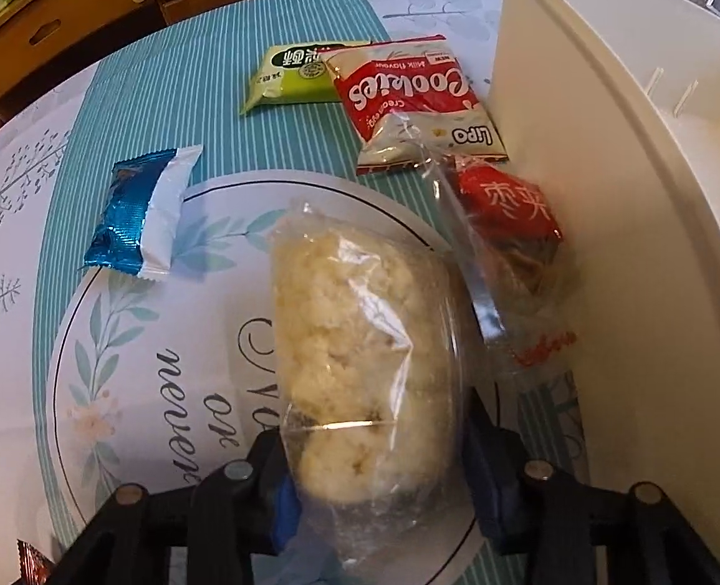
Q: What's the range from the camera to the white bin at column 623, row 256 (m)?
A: It's 0.082 meters away.
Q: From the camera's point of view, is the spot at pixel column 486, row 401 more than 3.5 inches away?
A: Yes.
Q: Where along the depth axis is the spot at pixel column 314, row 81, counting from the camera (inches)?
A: Depth: 6.6 inches.
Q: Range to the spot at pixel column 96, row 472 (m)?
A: 0.122 meters.
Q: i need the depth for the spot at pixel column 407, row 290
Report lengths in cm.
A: That's 9.3 centimeters.
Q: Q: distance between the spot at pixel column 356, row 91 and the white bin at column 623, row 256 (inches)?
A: Just about 4.9 inches.
